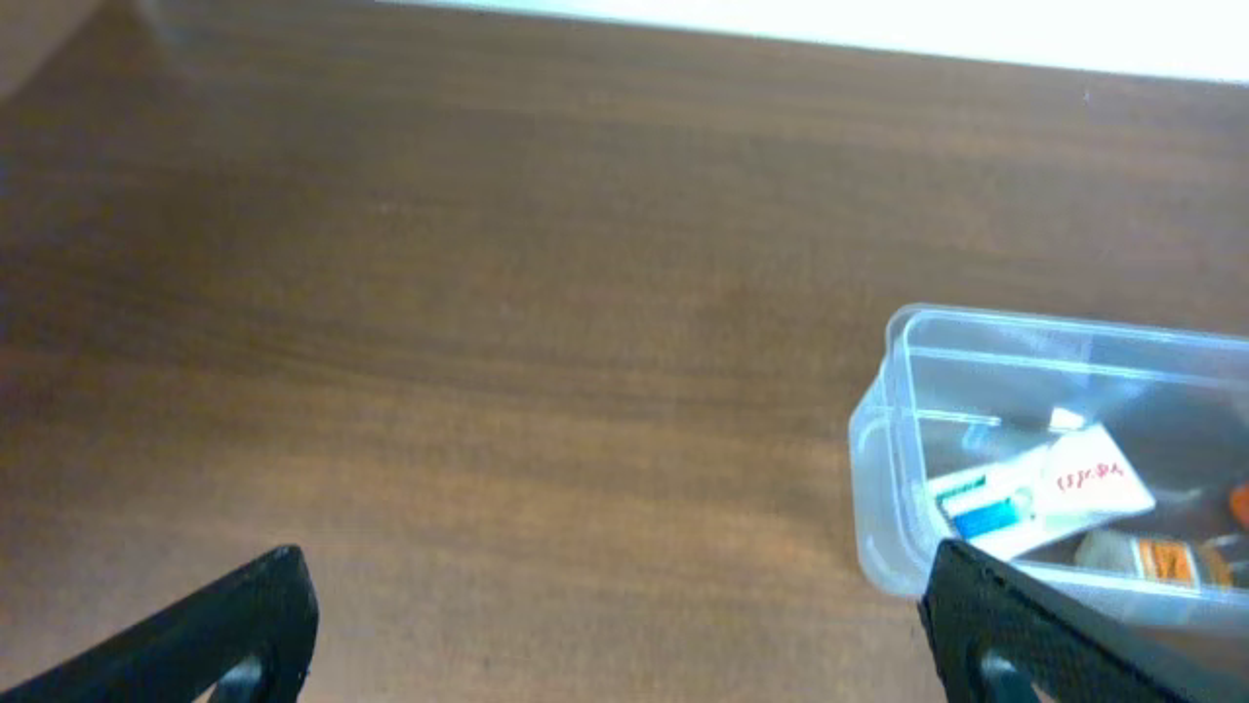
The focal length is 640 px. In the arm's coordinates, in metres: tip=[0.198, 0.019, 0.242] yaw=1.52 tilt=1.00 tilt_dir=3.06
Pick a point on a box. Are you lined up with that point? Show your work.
Box: pixel (996, 381)
Spot straight below the gripper: (603, 688)
Gap right in the image: about 0.220 m
Gap up in the image: about 0.154 m
Image right, in the arm's axes = (cos(yaw), sin(yaw)) = (cos(1.52), sin(1.52)) = (0.051, 0.999)
Image up, in the arm's axes = (-sin(yaw), cos(yaw)) = (-0.999, 0.051)
Move = gap right * image right + gap up * image up = 0.220 * (0.051, 0.999) + 0.154 * (-0.999, 0.051) = (-0.143, 0.228) m
Goal = tip + move = (0.198, 0.019) + (-0.143, 0.228) = (0.055, 0.247) m
Length of the move = sqrt((-0.143)^2 + 0.228^2) = 0.269 m
Lined up (within 0.02 m)? 0.269 >= 0.02, so no
